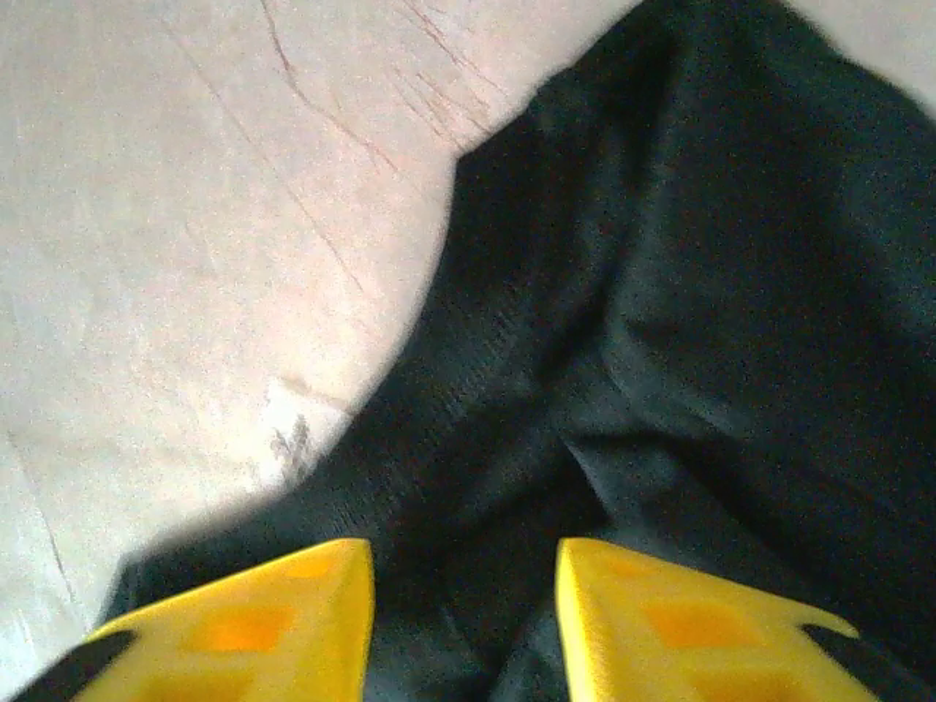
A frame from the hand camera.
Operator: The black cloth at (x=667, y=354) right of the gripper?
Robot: yes
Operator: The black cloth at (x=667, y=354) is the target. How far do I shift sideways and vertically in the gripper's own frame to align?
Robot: 4.2 cm to the right / 2.1 cm up
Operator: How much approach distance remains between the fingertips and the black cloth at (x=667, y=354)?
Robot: ~3.6 cm
